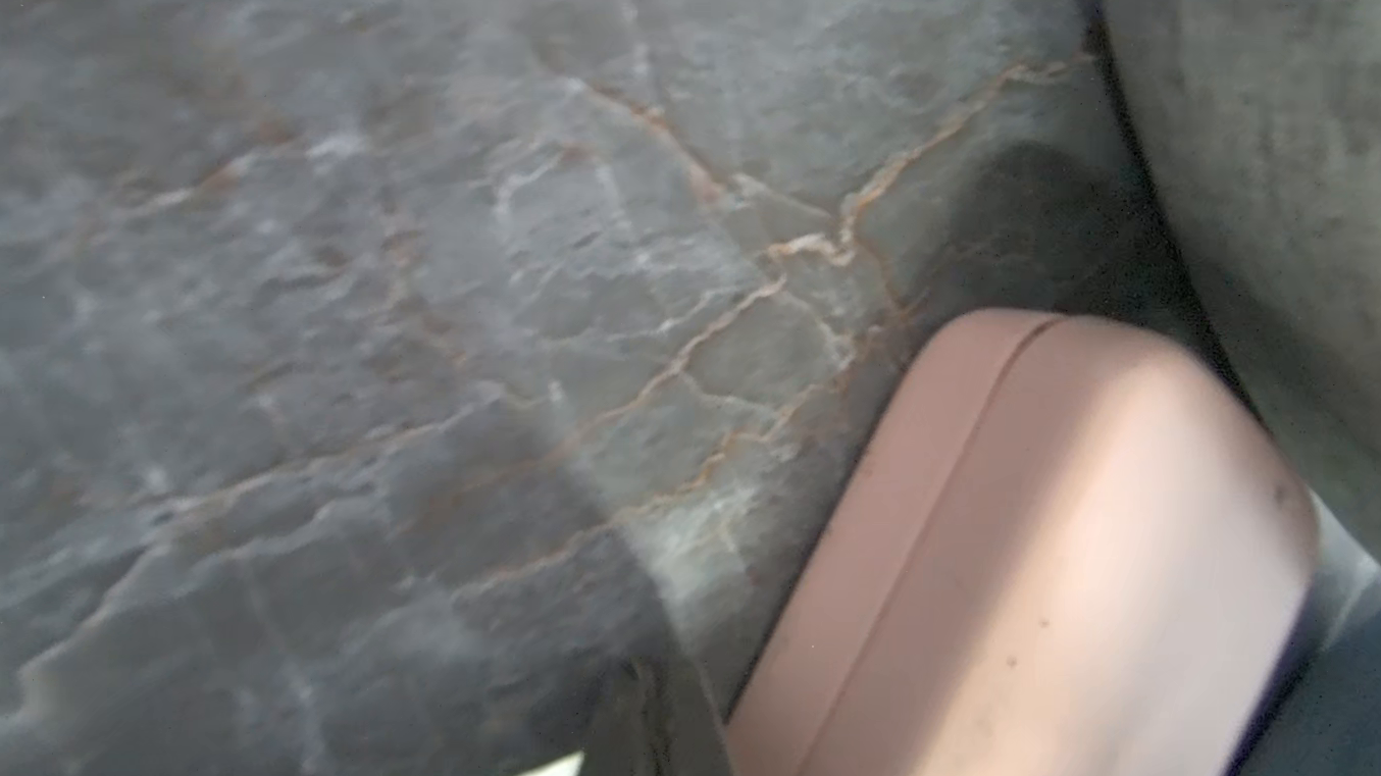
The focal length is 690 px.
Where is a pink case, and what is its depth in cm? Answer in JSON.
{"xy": [1033, 632], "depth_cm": 8.1}
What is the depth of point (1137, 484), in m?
0.084
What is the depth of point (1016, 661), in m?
0.081
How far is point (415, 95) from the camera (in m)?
0.074
